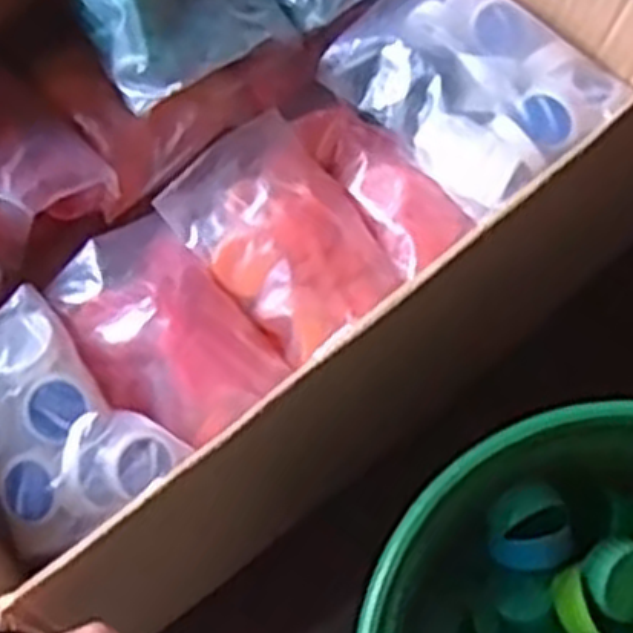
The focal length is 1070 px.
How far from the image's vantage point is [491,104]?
47.2 cm

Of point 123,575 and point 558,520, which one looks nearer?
point 123,575

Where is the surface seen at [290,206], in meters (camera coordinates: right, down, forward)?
(-0.012, -0.049, 0.479)

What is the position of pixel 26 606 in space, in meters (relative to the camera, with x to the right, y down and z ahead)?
(-0.096, 0.095, 0.359)

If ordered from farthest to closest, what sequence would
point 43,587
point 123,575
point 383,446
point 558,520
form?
1. point 383,446
2. point 558,520
3. point 123,575
4. point 43,587

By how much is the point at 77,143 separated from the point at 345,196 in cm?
12.8

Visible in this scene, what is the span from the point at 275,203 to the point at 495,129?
0.330ft

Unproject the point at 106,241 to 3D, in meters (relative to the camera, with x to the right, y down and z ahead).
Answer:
(-0.094, -0.033, 0.476)

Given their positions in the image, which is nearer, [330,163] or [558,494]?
[558,494]

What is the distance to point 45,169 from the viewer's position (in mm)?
472

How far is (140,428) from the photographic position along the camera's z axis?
17.27 inches

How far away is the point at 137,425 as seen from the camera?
440 millimetres

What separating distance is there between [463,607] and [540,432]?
80mm

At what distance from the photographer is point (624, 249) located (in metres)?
0.522

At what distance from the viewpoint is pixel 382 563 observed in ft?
1.295

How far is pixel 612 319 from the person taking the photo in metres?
0.523

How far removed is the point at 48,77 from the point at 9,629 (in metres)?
0.264

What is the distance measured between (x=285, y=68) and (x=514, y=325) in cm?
16.4

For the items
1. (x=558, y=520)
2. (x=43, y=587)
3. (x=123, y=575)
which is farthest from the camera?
(x=558, y=520)

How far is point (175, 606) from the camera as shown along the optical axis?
458 mm

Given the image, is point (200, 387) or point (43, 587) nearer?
point (43, 587)

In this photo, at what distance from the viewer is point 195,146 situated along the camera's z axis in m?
0.499
